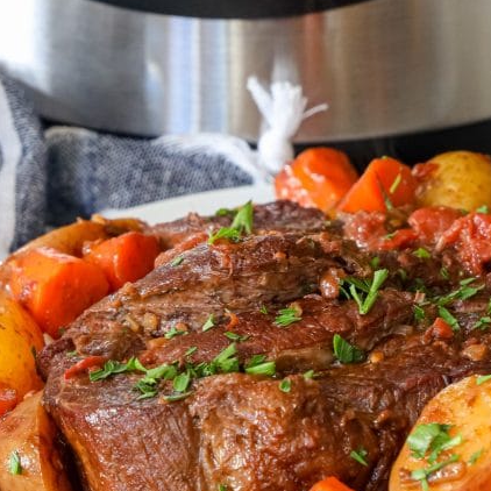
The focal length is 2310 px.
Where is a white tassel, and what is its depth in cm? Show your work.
Position in the image: (279, 120)
Opposite edges: (274, 175), (283, 82)
Apparent size = √((283 − 274)² + (175 − 82)²) = 93 px
Actual size ≈ 2.9 cm
Distance from the camera = focal length × actual size / apparent size = 2310 × 2.9 / 93 = 72.0 cm
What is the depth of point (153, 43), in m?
0.71
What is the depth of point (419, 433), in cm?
53.1
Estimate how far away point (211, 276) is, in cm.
57.6
